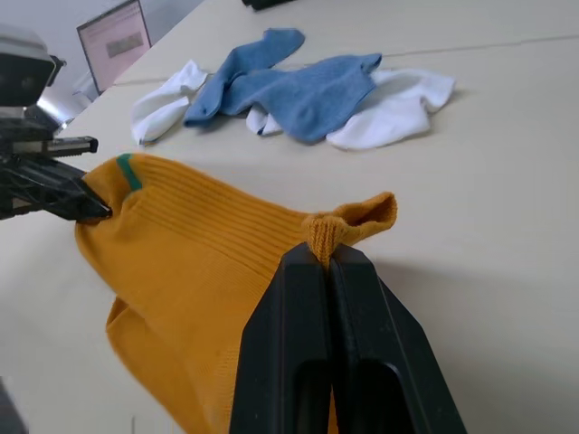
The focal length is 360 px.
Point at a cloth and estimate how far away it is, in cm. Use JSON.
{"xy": [161, 108], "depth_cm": 43.1}
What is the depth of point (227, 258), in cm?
15.2
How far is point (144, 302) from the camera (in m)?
0.184
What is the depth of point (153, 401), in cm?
19.5
